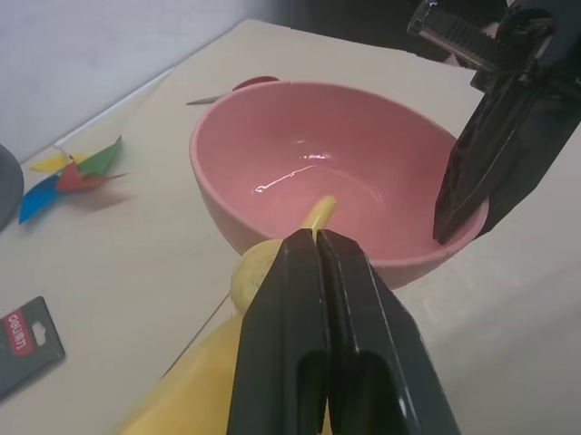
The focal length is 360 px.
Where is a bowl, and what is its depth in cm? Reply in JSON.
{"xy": [279, 145], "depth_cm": 21.6}
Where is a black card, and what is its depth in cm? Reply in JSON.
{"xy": [31, 346], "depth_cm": 30.0}
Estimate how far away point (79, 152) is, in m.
0.492
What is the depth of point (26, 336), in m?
0.306
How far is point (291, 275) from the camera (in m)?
0.069
